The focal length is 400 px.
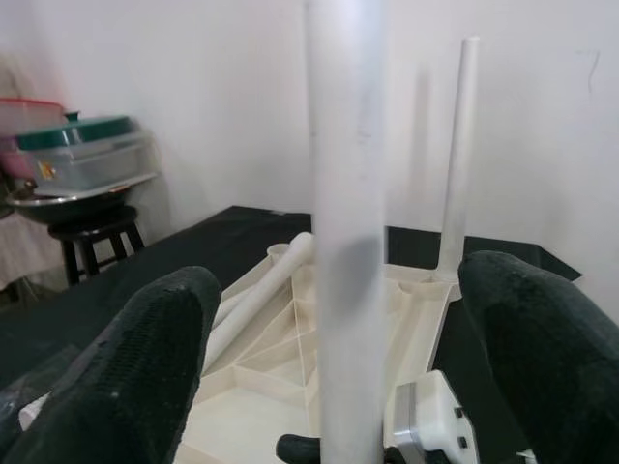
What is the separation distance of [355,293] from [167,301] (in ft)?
0.174

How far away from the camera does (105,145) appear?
1.028 metres

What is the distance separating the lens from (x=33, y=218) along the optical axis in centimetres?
96.2

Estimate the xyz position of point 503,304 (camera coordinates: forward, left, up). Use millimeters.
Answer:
(79, -39, -14)

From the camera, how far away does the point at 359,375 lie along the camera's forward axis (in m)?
0.115

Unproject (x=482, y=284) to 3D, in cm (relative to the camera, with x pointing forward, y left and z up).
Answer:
(8.7, -3.8, -1.2)

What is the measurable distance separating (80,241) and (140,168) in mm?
257

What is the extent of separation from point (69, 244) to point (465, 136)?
1.019 metres

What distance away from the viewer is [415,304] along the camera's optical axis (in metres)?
0.614

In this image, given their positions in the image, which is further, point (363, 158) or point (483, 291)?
point (363, 158)

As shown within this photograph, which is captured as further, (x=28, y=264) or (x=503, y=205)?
(x=28, y=264)

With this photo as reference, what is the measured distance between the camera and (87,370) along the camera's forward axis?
0.062 meters

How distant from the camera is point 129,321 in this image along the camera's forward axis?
2.84 inches

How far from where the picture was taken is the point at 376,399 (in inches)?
4.68

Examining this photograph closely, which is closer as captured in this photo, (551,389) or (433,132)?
(551,389)

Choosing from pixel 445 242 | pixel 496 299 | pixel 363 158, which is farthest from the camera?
pixel 445 242

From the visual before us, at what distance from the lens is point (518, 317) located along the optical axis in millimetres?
75

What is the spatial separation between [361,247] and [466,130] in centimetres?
56.7

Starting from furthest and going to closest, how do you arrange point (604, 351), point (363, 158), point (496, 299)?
point (363, 158), point (496, 299), point (604, 351)

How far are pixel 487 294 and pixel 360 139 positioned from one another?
0.052 metres

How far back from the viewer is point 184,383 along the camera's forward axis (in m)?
0.074

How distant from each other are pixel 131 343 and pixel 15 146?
1235 mm

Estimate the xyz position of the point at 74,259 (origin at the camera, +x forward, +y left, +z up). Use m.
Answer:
(1.072, 0.652, -0.073)
